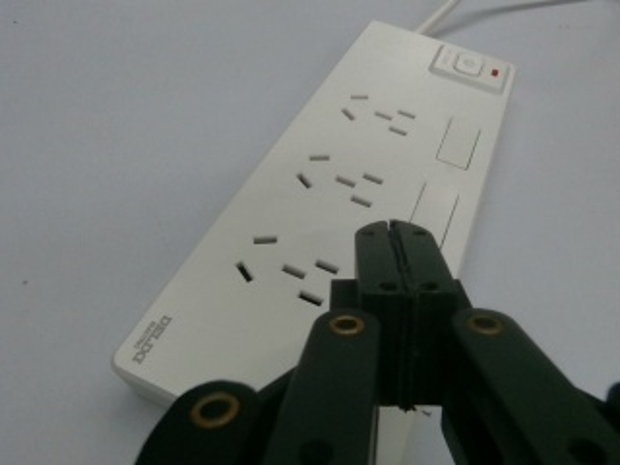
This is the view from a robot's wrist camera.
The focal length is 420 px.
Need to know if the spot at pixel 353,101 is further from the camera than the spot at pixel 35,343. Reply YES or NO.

YES.

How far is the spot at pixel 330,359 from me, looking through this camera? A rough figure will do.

Roughly 65 mm.

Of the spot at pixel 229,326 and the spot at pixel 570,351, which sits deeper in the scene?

The spot at pixel 570,351.

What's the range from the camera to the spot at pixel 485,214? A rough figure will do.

Roughly 188 mm.

